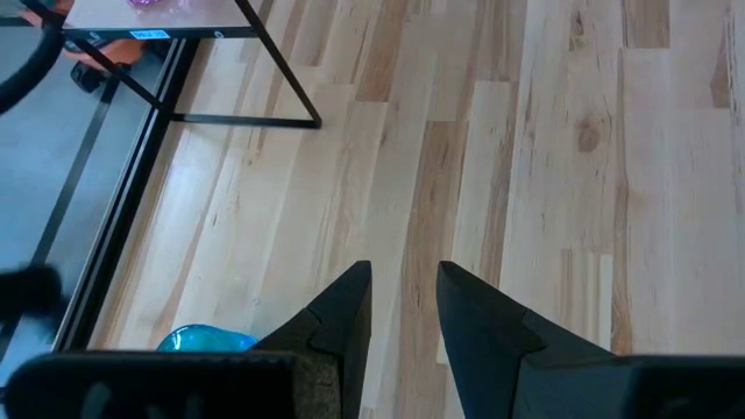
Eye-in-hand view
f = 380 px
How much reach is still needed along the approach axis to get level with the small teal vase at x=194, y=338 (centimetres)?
13.8cm
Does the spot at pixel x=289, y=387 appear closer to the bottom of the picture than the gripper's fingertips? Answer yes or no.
yes
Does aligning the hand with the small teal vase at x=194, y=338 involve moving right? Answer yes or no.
no
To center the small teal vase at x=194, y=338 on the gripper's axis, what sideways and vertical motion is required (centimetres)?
14.8cm left, 13.2cm down
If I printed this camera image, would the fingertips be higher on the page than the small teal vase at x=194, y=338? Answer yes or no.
yes
